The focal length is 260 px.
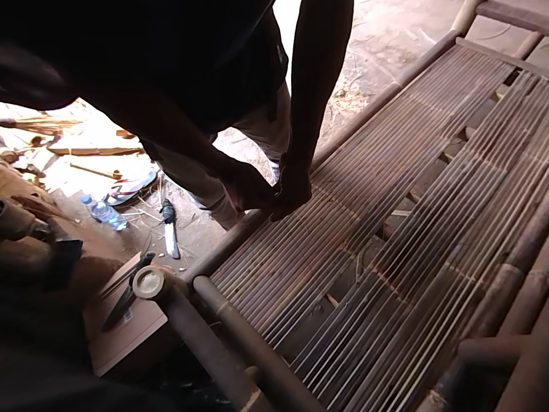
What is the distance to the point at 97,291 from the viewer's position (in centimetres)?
93.7

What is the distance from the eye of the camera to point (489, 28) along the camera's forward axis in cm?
174.9

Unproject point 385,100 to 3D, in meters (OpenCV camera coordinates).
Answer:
(0.442, -0.421, 1.025)

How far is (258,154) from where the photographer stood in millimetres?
1402

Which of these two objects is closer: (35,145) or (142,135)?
(142,135)

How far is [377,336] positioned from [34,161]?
180.9 cm

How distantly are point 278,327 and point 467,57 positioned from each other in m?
1.364

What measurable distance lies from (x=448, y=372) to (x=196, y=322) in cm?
59.4

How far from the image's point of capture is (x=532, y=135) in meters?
0.899

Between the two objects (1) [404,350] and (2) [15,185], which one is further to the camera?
(2) [15,185]

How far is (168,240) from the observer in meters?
1.160

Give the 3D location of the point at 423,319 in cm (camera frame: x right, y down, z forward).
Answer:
(38.4, 29.2, 66.6)

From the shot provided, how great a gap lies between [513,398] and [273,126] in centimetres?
66.6

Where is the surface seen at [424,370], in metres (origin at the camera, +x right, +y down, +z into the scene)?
(0.359, 0.392, 0.620)

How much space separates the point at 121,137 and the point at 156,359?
3.691ft

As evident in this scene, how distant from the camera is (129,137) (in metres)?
1.419

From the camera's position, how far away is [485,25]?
177.3 cm

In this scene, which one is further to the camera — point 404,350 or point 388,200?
point 388,200

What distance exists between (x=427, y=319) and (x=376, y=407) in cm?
24.3

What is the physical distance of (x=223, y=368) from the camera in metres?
0.535

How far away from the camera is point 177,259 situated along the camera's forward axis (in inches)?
44.03

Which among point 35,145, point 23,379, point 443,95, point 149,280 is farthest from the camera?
point 35,145

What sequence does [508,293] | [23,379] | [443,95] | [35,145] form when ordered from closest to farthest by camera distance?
[508,293], [23,379], [443,95], [35,145]
